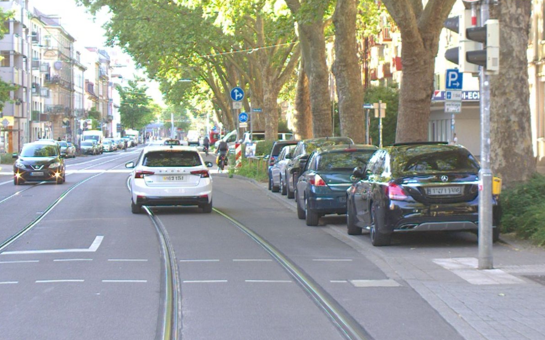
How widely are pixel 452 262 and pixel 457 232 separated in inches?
101

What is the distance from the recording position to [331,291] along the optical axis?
16049mm

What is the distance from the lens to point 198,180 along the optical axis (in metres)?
31.9

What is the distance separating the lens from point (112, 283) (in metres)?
16.7

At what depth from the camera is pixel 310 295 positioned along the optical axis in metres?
15.6

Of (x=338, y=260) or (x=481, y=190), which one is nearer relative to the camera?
(x=338, y=260)

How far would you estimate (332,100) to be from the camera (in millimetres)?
61348

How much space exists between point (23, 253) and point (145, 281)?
16.2 ft

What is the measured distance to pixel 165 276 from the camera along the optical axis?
1762 cm

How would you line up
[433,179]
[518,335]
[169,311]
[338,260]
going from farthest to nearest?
[433,179] > [338,260] > [169,311] > [518,335]

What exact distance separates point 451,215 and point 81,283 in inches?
263

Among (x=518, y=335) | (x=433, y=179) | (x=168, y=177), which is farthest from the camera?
(x=168, y=177)

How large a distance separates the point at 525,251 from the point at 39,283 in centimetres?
717

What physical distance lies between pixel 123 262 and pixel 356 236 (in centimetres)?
641

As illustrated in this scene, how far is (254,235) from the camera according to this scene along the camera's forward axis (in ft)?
83.2

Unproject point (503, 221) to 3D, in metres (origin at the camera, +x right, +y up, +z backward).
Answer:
(3.17, -0.70, -21.61)

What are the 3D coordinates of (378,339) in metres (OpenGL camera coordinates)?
(0.81, -1.29, -12.07)

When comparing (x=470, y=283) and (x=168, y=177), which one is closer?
(x=470, y=283)

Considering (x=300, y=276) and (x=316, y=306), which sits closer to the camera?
(x=316, y=306)

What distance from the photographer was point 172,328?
12884 millimetres

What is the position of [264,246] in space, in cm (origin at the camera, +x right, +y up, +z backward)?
(-11, -110, -2258)

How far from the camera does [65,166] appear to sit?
184 feet

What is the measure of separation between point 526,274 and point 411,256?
2732 millimetres
